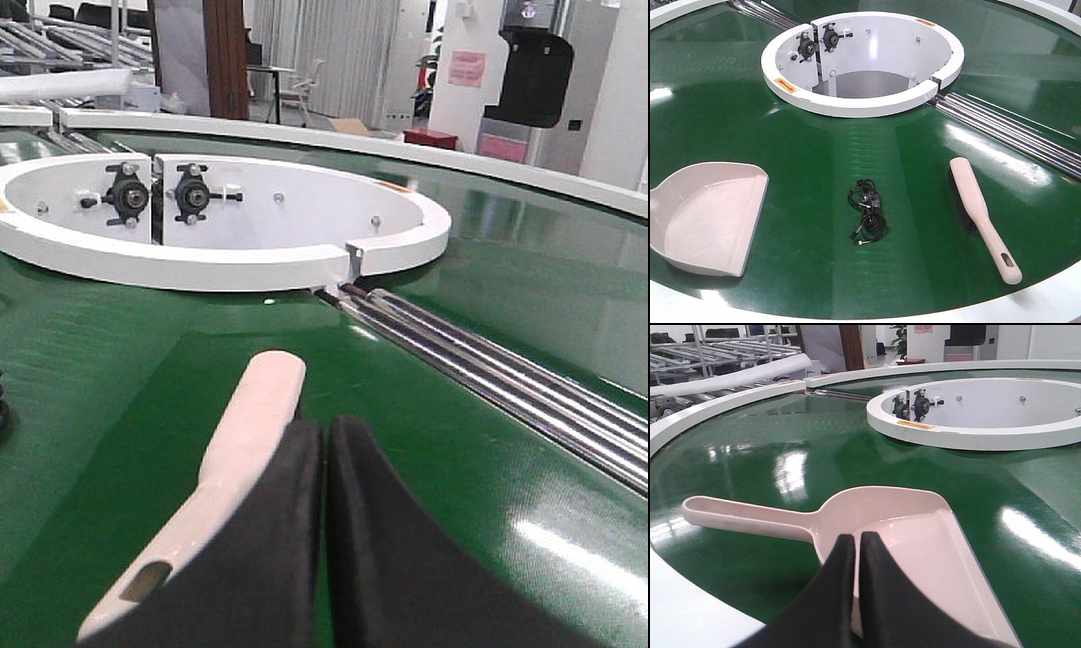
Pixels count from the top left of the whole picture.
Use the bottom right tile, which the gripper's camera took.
(1) Measure the gap from the fingertips to the dustpan at (919, 534). (Unit: millimetres) No need to be exact. Number only.
Solution: 294
